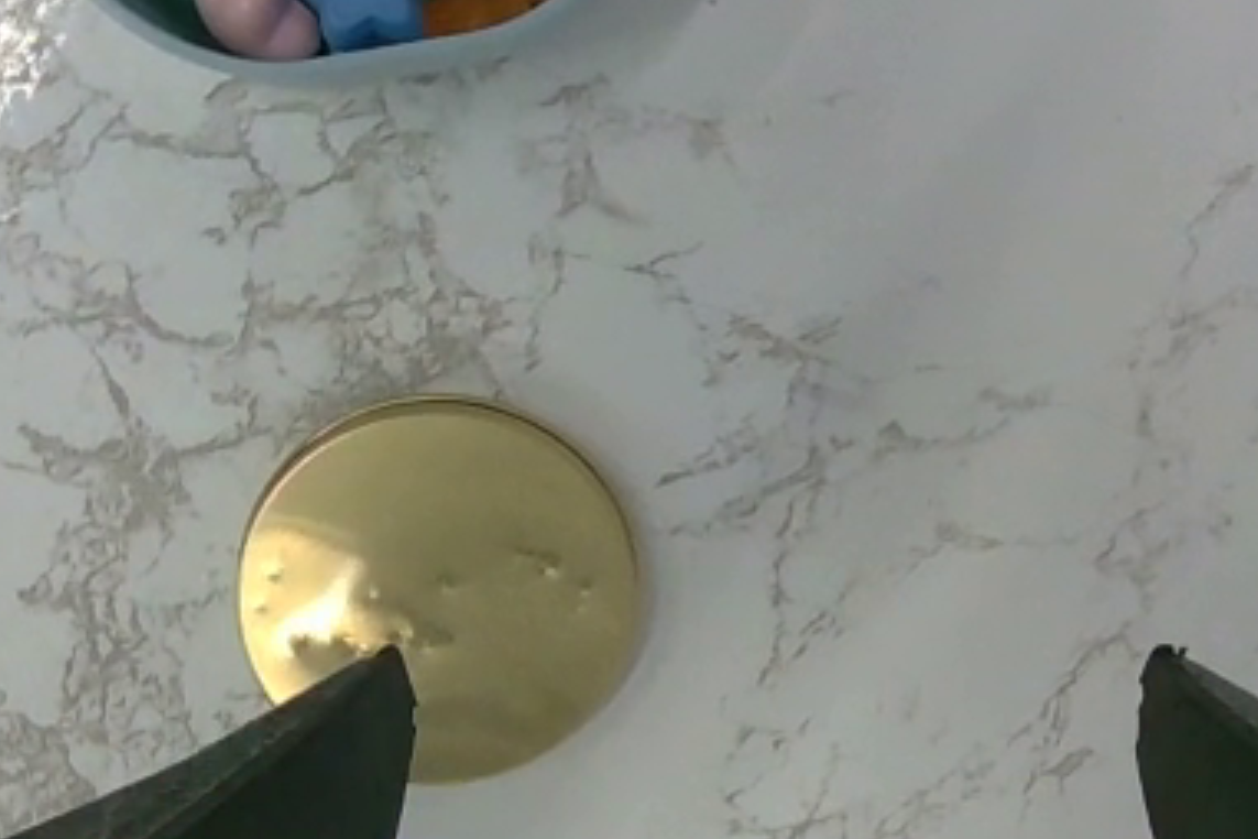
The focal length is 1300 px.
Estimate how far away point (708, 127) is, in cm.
27.3
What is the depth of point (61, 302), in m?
0.26
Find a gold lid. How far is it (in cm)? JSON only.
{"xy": [437, 526], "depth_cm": 27.0}
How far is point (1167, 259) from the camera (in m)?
0.30
